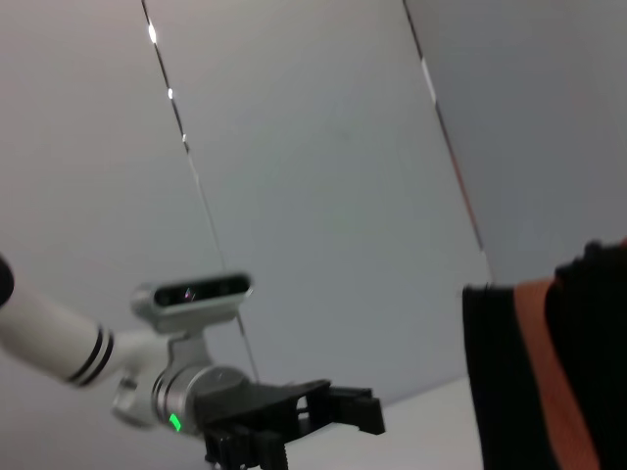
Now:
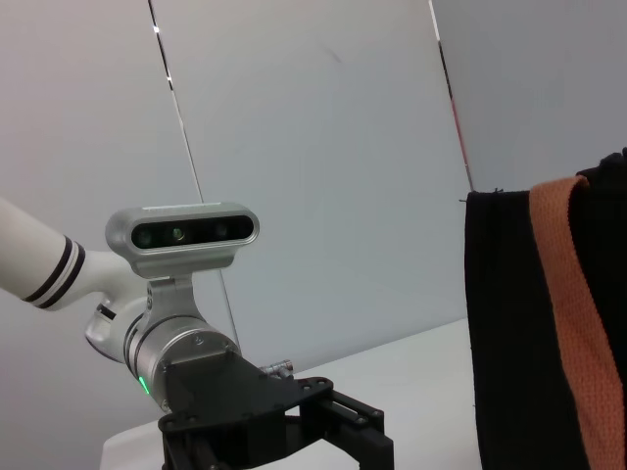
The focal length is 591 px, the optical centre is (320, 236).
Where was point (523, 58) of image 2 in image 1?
[521, 121]
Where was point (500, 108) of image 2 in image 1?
[503, 166]
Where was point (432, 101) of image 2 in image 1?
[439, 161]
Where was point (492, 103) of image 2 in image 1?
[495, 161]
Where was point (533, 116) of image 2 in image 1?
[534, 173]
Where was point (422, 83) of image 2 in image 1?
[428, 145]
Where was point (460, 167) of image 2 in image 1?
[470, 221]
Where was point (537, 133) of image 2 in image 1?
[539, 189]
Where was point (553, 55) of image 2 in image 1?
[548, 118]
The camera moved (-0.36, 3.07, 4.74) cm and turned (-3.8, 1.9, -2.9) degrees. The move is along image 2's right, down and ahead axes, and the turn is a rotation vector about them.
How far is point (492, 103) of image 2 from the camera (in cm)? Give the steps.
In image 1: (495, 161)
Lens distortion: small
Without the rotation = (495, 161) rotated by (3.8, -1.9, 2.9) degrees = (480, 130)
Shift in y = 130 - 103 = 27 px
Pixels from centre = 130 - 236 = -106 px
Depth = (focal length · move down - pixels from centre · move ahead) / shift = (591 · 3.07 - (-106) · 4.74) / 27 = (1814.37 - (-502.44)) / 27 = 2316.81 / 27 = 85.8 cm
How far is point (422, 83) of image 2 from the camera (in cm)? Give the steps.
In image 1: (428, 145)
Lens distortion: small
Without the rotation = (428, 145) rotated by (3.8, -1.9, 2.9) degrees = (415, 110)
Shift in y = 110 - 83 = 27 px
Pixels from centre = 110 - 236 = -126 px
Depth = (focal length · move down - pixels from centre · move ahead) / shift = (591 · 3.07 - (-126) · 4.74) / 27 = (1814.37 - (-597.24)) / 27 = 2411.61 / 27 = 89.3 cm
